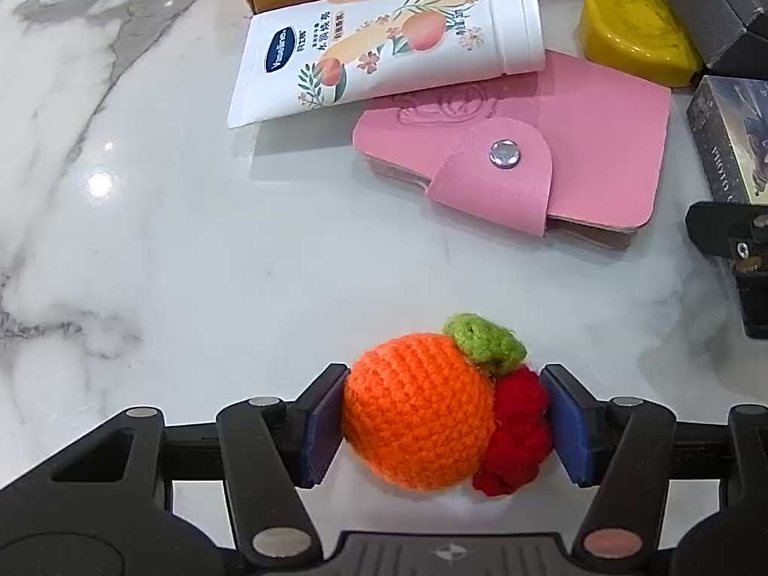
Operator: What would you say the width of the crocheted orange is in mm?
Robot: 35
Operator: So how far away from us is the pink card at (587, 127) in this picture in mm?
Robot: 183
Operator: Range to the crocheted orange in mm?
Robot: 119
